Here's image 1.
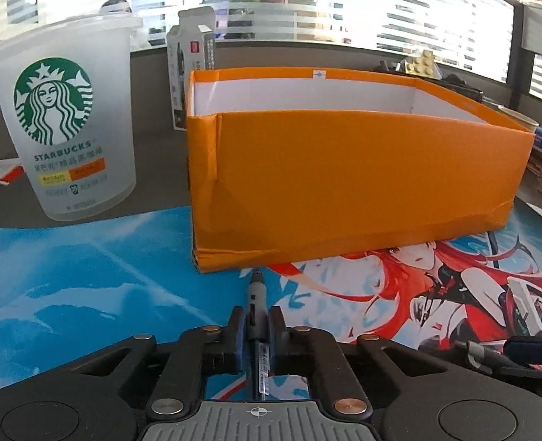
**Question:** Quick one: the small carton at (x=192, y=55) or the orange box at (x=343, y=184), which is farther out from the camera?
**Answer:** the small carton

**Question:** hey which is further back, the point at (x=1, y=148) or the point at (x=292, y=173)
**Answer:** the point at (x=1, y=148)

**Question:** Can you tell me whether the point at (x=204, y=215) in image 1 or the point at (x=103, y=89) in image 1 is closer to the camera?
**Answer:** the point at (x=204, y=215) in image 1

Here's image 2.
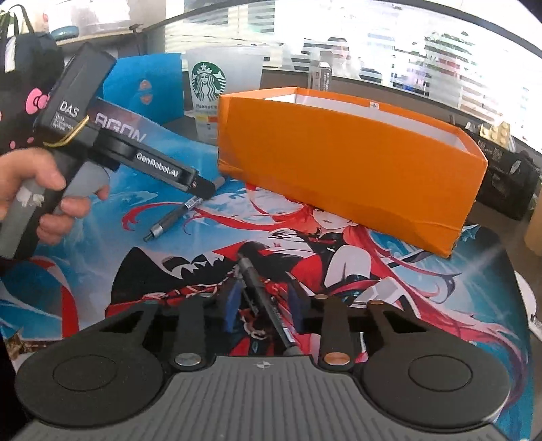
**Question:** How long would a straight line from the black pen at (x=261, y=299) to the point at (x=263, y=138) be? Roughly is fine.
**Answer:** 18 cm

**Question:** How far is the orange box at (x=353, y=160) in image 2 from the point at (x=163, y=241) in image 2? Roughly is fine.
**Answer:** 18 cm

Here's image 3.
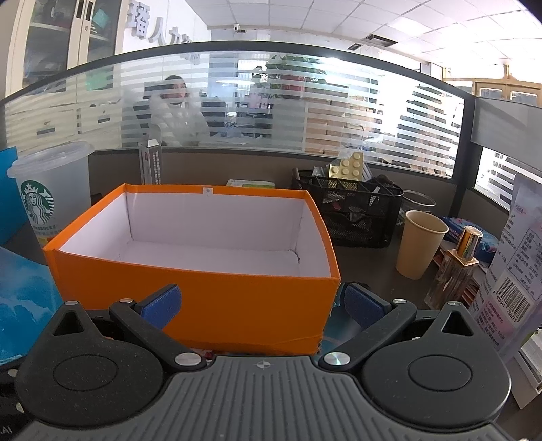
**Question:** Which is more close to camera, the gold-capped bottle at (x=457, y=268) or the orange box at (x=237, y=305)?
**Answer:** the orange box

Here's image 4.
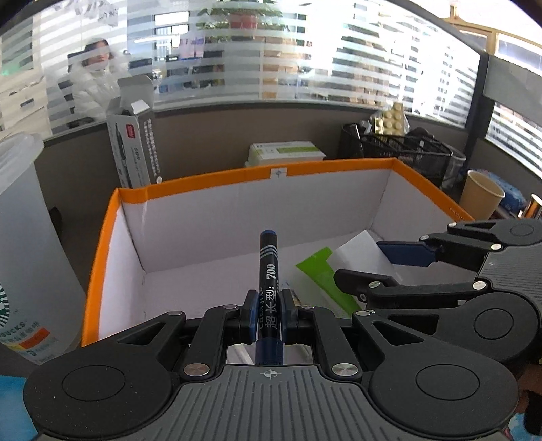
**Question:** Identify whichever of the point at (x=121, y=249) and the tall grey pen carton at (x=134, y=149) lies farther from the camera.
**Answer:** the tall grey pen carton at (x=134, y=149)

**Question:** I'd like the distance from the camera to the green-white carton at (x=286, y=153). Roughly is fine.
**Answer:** 33 cm

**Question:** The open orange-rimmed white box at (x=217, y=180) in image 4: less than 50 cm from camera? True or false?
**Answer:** true

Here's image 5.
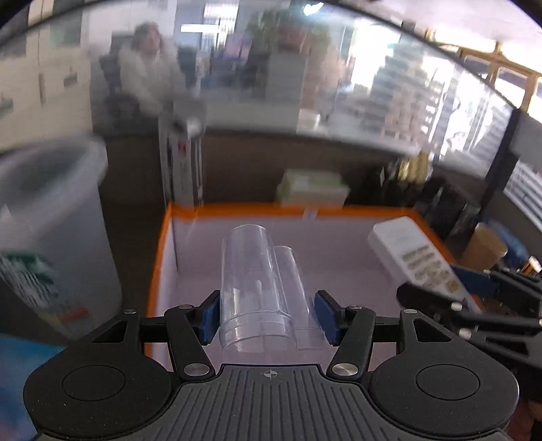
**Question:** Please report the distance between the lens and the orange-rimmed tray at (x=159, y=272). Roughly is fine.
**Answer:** 18 cm

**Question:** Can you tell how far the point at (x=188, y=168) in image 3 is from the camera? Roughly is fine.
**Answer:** 50 cm

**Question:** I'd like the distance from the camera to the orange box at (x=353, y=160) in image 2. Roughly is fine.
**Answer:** 21 cm

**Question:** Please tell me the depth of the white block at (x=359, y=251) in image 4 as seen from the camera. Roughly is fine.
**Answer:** 18 cm

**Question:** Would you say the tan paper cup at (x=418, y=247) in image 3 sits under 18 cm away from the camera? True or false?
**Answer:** false

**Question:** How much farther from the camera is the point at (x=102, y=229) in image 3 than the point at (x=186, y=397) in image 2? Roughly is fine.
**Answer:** 27 cm

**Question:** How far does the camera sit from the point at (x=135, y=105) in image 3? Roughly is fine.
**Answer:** 45 cm

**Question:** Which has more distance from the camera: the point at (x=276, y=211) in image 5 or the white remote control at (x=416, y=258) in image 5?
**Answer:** the point at (x=276, y=211) in image 5

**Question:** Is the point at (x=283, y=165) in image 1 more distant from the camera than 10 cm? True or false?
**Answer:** true

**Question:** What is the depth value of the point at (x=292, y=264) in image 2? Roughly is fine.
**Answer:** 20 cm

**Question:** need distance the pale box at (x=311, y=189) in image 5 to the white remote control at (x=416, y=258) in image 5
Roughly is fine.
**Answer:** 23 cm

